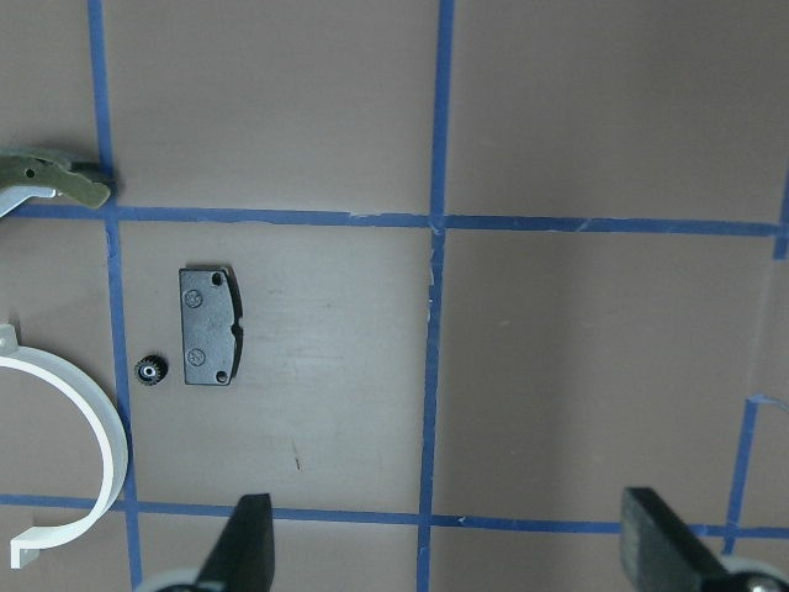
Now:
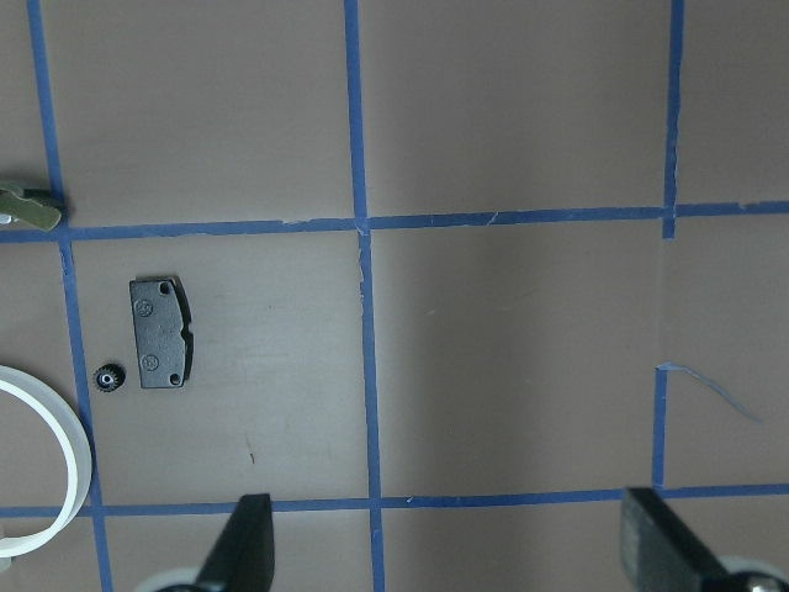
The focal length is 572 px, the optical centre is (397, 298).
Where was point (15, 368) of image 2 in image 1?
[53, 353]
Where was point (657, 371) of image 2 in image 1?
[747, 403]
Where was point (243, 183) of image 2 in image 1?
[309, 168]
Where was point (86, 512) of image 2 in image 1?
[120, 507]
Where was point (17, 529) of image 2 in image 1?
[47, 519]
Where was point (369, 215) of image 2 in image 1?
[446, 212]
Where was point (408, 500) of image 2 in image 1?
[460, 519]
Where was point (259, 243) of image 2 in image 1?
[322, 236]
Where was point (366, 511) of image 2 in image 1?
[415, 527]
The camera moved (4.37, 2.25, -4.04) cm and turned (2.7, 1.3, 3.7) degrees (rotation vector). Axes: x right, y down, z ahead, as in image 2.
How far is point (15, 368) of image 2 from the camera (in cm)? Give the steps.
Same point in image 1: (53, 353)
Lens distortion: small
Corrected for the turn = (53, 353) rotated by (-2.7, -1.3, -3.7) degrees = (38, 404)
Parallax in y = 404 - 368 = 36 px
Pixels from centre = 404 - 298 = 106 px
Depth = (focal length * move down - pixels from centre * move ahead) / parallax = (572 * 2.25 - 106 * (-4.04)) / 36 = (1287 - (-428.24)) / 36 = 1715.24 / 36 = 47.6 cm
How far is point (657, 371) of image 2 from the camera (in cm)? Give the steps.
Same point in image 1: (747, 403)
Lens distortion: small
Corrected for the turn = (747, 403) rotated by (-2.7, -1.3, -3.7) degrees = (739, 407)
Parallax in x = 739 - 657 = 82 px
Pixels from centre = 739 - 397 = 342 px
Depth = (focal length * move right - pixels from centre * move ahead) / parallax = (572 * 4.37 - 342 * (-4.04)) / 82 = (2499.64 - (-1381.68)) / 82 = 3881.32 / 82 = 47.3 cm
